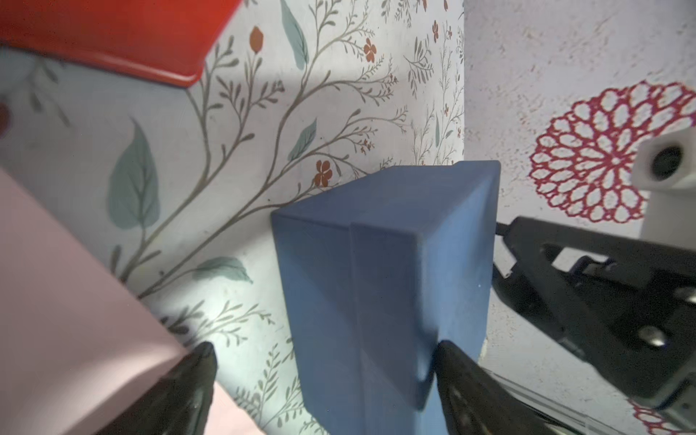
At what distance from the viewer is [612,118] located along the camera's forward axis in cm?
30.3

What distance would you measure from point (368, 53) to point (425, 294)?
15.6 centimetres

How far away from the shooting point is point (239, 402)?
0.120 m

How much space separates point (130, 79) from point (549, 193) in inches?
19.83

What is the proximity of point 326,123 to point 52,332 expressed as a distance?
136 millimetres

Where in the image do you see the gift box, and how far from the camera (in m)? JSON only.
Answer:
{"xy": [384, 264], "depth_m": 0.082}

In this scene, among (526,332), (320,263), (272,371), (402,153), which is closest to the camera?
(320,263)

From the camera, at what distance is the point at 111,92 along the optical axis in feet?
0.244

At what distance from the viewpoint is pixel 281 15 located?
0.115m

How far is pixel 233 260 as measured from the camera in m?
0.110

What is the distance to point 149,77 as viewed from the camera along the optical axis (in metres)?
0.074

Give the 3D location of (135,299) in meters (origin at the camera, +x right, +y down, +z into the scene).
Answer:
(-0.067, 0.027, 0.084)

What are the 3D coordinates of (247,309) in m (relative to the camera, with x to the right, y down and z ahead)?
(-0.039, 0.043, 0.118)

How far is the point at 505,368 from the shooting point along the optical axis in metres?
0.562

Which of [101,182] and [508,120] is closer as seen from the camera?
[101,182]

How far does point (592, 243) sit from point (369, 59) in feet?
0.521

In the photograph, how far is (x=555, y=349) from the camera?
0.475 meters

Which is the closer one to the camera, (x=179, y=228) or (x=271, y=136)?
(x=179, y=228)
